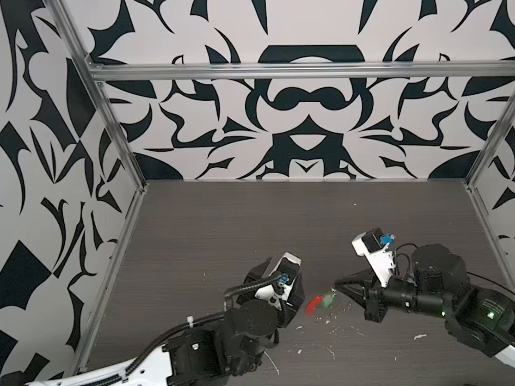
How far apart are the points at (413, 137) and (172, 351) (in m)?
0.99
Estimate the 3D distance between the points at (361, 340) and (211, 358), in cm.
49.3
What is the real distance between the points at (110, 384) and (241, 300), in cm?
23.1
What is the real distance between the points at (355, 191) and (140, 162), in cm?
76.1
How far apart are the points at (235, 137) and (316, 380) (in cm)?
74.3
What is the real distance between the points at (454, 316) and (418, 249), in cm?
10.7
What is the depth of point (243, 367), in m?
0.53
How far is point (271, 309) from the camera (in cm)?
49.3
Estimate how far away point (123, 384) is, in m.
0.46
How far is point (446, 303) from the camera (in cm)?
50.2
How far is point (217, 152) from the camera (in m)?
1.18
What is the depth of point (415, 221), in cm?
113.2
